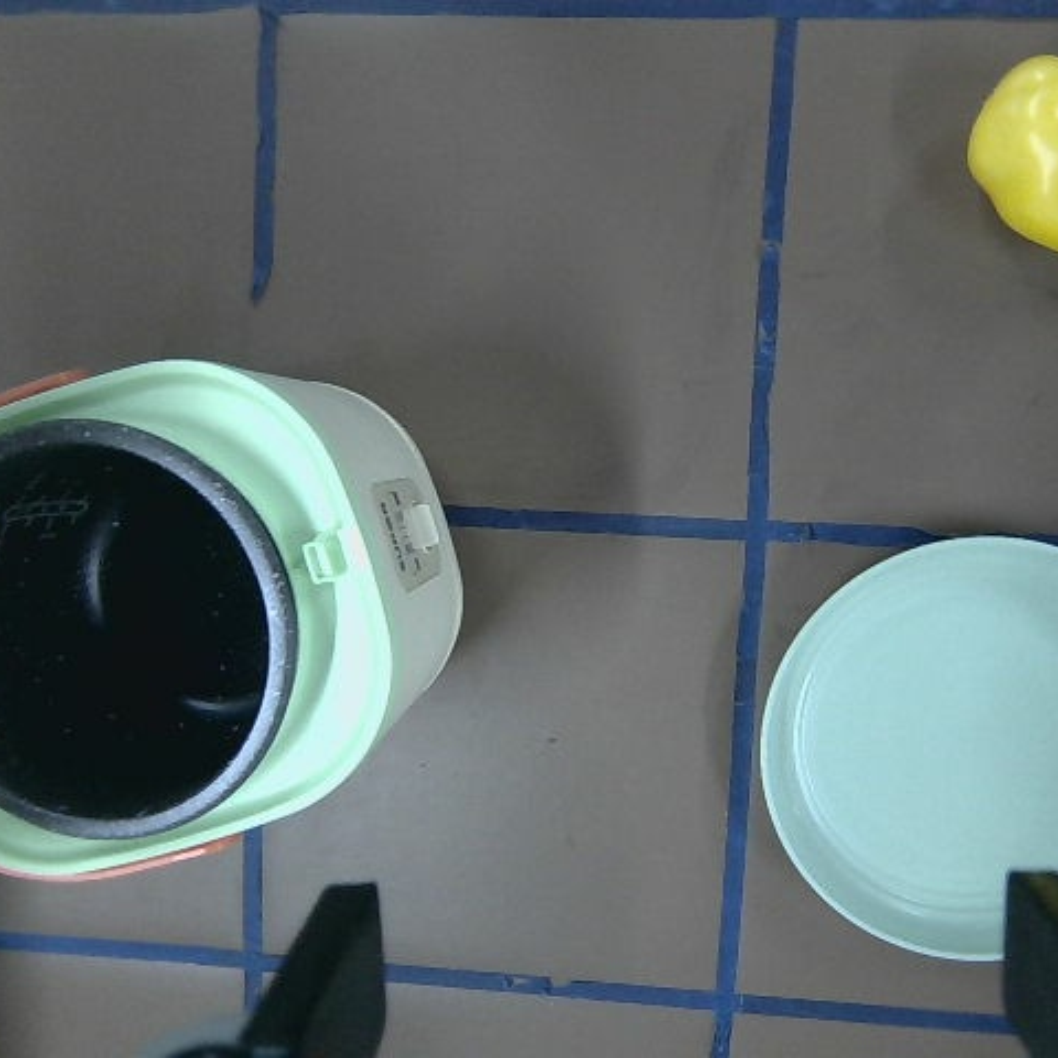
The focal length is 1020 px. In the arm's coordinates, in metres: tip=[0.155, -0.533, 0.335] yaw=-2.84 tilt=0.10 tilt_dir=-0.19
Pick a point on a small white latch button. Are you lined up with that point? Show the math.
Small white latch button: pixel (422, 527)
Going straight down, the gripper lands at: (702, 616)
Gap right in the image ≈ -0.115 m
Gap up in the image ≈ 0.048 m
Image right, in the arm's axes = (cos(yaw), sin(yaw)) = (cos(-2.84), sin(-2.84)) = (-0.955, -0.297)
Image up, in the arm's axes = (-sin(yaw), cos(yaw)) = (0.297, -0.955)
Move = gap right * image right + gap up * image up = -0.115 * (-0.955, -0.297) + 0.048 * (0.297, -0.955) = (0.124, -0.012) m
New position = tip + move = (0.155, -0.533) + (0.124, -0.012) = (0.279, -0.545) m
Distance to move = sqrt(0.124^2 + (-0.012)^2) = 0.125 m
Lined up (within 0.02 m)? 0.125 >= 0.02, so no
